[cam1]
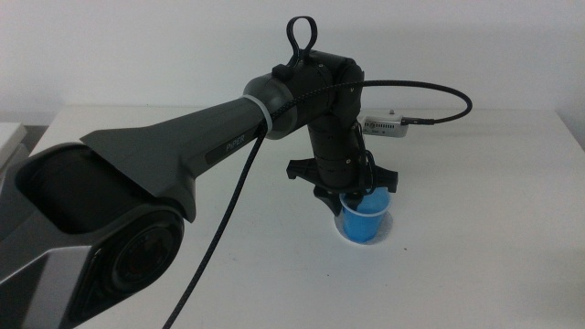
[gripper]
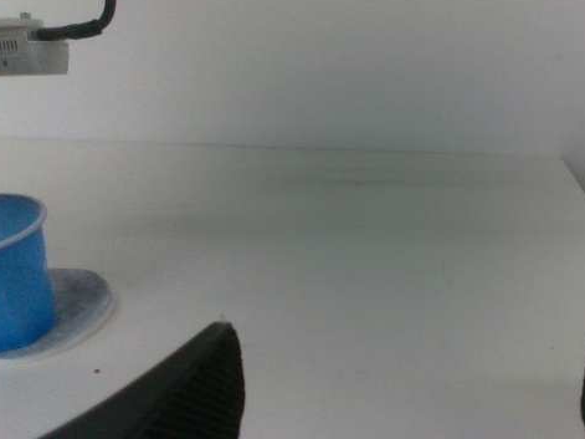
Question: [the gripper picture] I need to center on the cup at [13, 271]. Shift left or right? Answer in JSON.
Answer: {"estimate": "left"}

